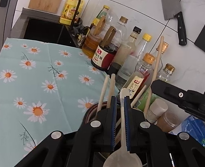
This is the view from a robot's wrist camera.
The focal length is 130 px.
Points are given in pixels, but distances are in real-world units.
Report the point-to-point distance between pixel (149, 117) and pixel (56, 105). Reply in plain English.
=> Estimated: 29.0 centimetres.
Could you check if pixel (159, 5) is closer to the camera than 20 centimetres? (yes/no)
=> no
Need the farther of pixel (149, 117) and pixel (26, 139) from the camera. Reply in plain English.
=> Pixel (149, 117) is more distant.
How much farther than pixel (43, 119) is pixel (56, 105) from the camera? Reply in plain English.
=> Roughly 5.2 centimetres farther from the camera.
